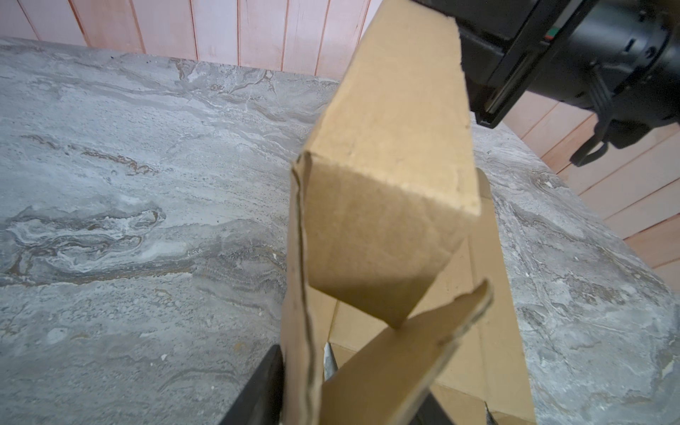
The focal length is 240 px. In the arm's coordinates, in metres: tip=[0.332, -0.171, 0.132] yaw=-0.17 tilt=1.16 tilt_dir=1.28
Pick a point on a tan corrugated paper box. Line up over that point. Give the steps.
Tan corrugated paper box: at (386, 201)
Where the gripper would land: (289, 391)
Error right in the image ≈ -0.005 m (as if seen from straight overhead; perspective puts the point's pixel right of the landing spot)
Error up in the image ≈ 0.017 m
Image right, in the arm's axes = (cos(yaw), sin(yaw)) = (cos(-0.17), sin(-0.17)) = (0.986, -0.169)
Image up, in the arm's axes = (-sin(yaw), cos(yaw)) = (0.169, 0.986)
Move = error right × image right + error up × image up = -0.005 × (0.986, -0.169) + 0.017 × (0.169, 0.986) = (-0.002, 0.018) m
Target = tip + move = (0.332, -0.171) + (-0.002, 0.018) = (0.330, -0.153) m
Distance to move = √((-0.002)² + 0.018²) = 0.018 m
Lined up before the move (within 0.02 m)? 0.018 < 0.02, so yes
